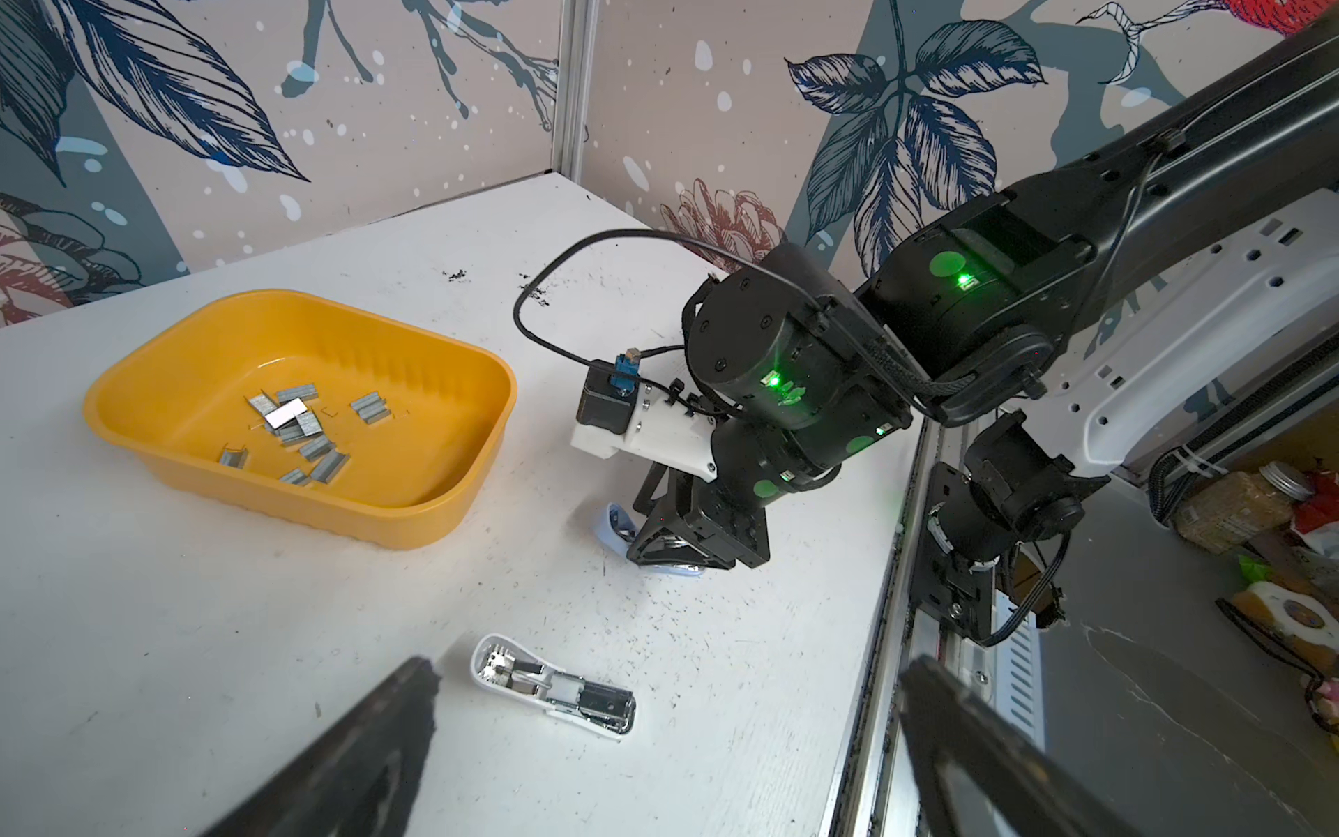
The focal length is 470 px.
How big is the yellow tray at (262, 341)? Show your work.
True size ≈ 24.9 cm
Edge pixels: (125, 358), (492, 462)
Size in the image = √((492 - 125)² + (462 - 358)²) = 381 px
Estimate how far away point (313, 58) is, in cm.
49.8
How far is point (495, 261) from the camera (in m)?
0.61
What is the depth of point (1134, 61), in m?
0.46
